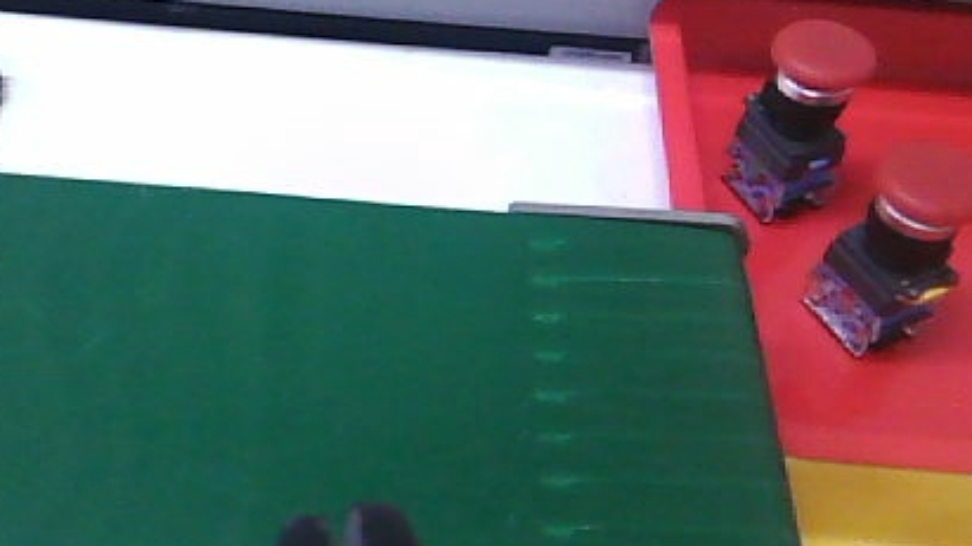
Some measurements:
- range the red button cap at column 824, row 53 to the dark red mushroom-head push button at column 786, row 147 (centimeters): 4
- the dark red mushroom-head push button at column 786, row 147 estimated length (centimeters): 8
- the dark red mushroom-head push button at column 786, row 147 width, estimated (centimeters): 4
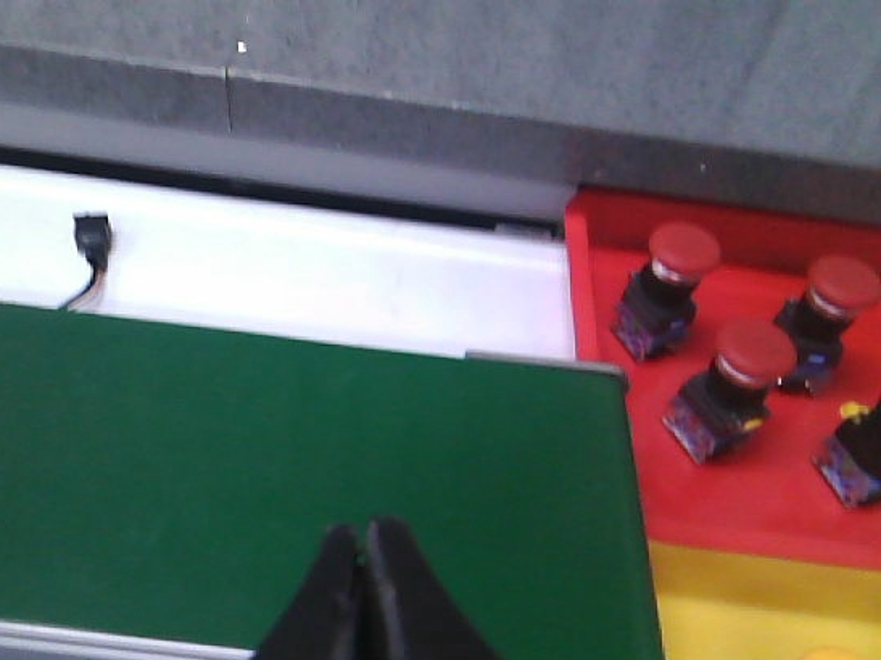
- range the red tray at column 757, row 499 to the red button cap at column 757, row 350 (centimeters): 9
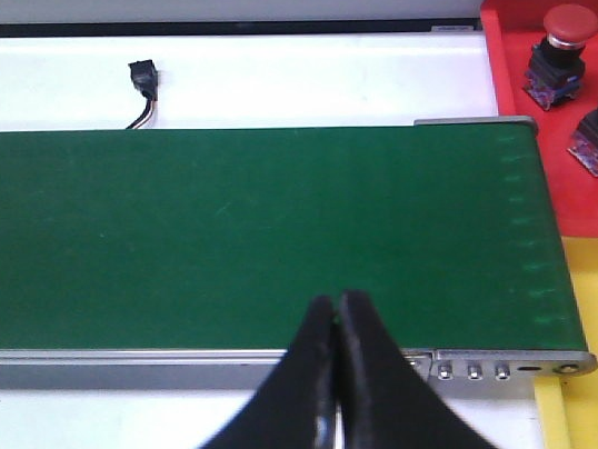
- range the red button cap at column 572, row 22 to the dark red mushroom-head push button at column 555, row 72 (centimeters): 4
